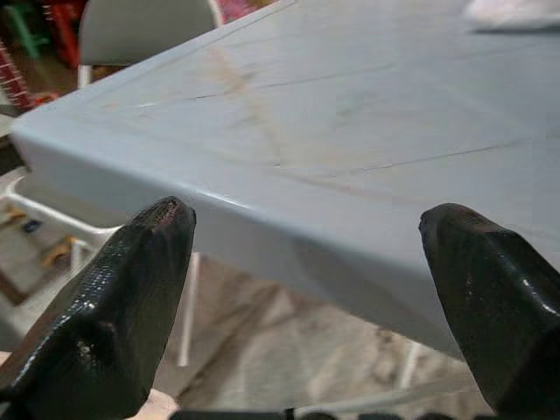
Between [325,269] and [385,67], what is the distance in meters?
0.192

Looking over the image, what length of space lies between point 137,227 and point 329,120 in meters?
0.161

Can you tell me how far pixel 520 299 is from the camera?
0.063m

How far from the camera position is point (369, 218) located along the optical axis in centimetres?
14.1

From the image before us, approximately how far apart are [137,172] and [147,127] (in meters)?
0.046

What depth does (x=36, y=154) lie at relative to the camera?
235mm

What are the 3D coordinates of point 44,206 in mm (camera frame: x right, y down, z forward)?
(-482, -1, 710)

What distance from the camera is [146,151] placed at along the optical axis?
197 millimetres

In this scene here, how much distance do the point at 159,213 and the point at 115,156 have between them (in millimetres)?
135

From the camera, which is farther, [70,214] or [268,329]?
[268,329]

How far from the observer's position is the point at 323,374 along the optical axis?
81.8cm

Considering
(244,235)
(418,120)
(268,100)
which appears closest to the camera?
(244,235)

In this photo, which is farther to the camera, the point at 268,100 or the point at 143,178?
the point at 268,100

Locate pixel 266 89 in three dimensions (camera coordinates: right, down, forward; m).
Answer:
(-0.011, -0.087, 0.261)

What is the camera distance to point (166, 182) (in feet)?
0.585

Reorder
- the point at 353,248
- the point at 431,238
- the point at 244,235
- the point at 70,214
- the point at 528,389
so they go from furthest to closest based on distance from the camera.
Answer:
the point at 70,214 → the point at 244,235 → the point at 353,248 → the point at 431,238 → the point at 528,389

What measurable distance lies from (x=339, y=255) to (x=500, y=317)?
2.96 inches

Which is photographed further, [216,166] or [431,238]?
[216,166]

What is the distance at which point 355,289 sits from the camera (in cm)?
14.8

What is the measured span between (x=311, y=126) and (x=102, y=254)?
162mm

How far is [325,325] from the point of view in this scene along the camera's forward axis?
0.907m

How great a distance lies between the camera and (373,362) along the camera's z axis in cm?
82.9

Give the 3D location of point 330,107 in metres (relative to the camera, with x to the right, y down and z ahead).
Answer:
(0.032, -0.064, 0.228)
